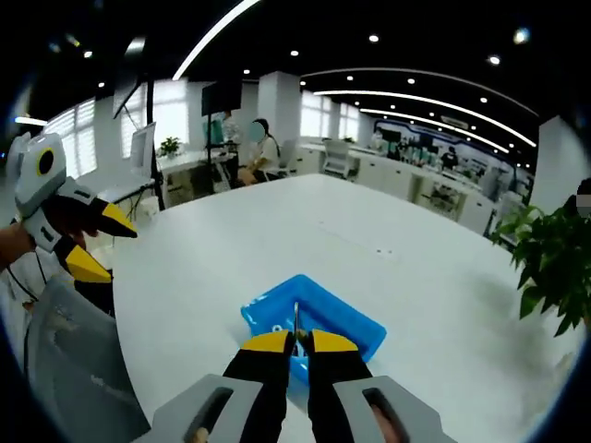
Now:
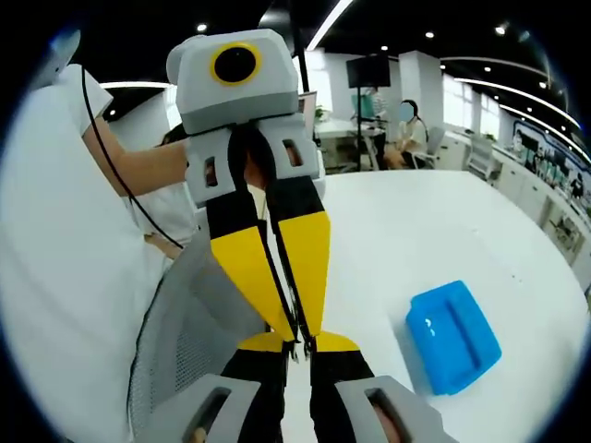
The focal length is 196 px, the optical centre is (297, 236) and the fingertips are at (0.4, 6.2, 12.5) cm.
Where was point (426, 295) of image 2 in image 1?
[261, 299]
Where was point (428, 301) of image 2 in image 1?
[269, 303]
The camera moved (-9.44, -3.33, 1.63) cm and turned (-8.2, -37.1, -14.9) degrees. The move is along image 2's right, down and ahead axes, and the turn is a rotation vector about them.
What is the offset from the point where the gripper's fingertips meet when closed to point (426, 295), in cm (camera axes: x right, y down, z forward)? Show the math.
In image 1: (261, 299)
Lens distortion: too large to triangulate
Depth by eye ≈ 24.8 cm
Right of the camera ≈ 20.0 cm
Down from the camera ≈ 9.3 cm
Offset = (right, down, depth) − fingertips = (20.0, 9.3, 24.8) − (0.4, 6.2, 12.5) = (19.6, 3.1, 12.3) cm
Between the fingers? no
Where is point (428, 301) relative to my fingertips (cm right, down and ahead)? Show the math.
In image 1: (269, 303)
Lens distortion: too large to triangulate
Depth by eye ≈ 25.8 cm
Right of the camera ≈ 21.4 cm
Down from the camera ≈ 10.8 cm
Offset = (right, down, depth) − fingertips = (21.4, 10.8, 25.8) − (0.4, 6.2, 12.5) = (21.0, 4.6, 13.3) cm
Between the fingers? no
